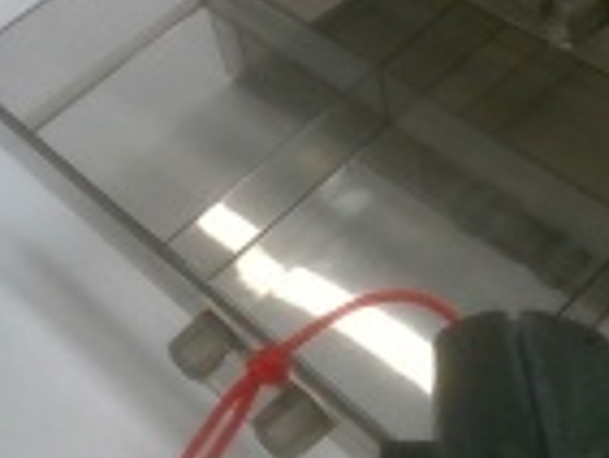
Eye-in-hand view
The range from the camera to pixel (58, 226) is 272 mm.
Relative to the camera, pixel (291, 278) sits at a depth of 246 mm.
The depth of pixel (313, 88) is 275 mm.
The camera depth at pixel (481, 248) is 242 mm.
Measured in 3D, the distance from pixel (313, 88) to pixel (481, 248) is 70 mm.
The range from the camera to pixel (399, 97) is 273 mm.
Seen from the camera, of pixel (235, 101) and pixel (6, 421) the further one is pixel (235, 101).
